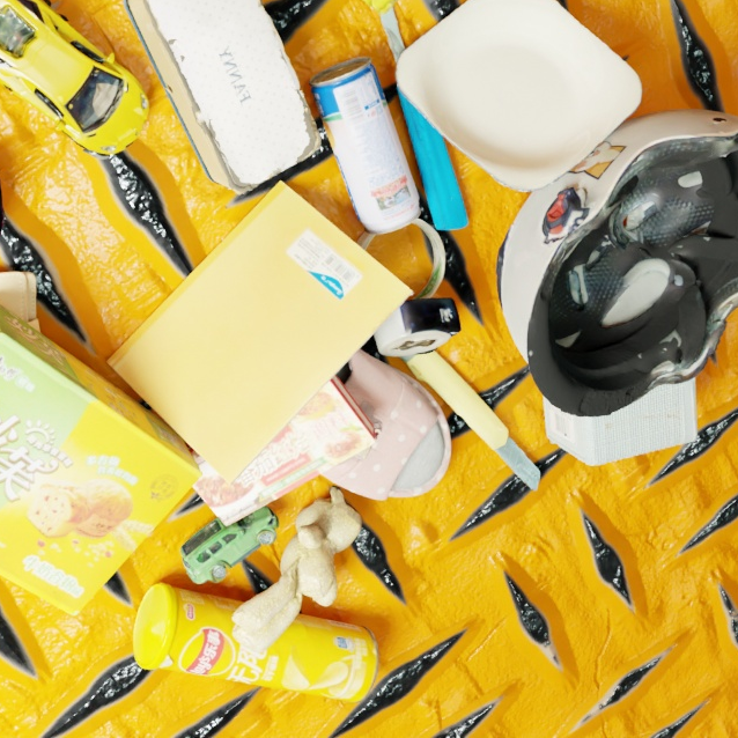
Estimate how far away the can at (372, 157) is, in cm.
85.5
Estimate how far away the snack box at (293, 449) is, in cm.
86.9
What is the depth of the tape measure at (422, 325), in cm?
90.5
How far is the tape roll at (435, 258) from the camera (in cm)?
91.5
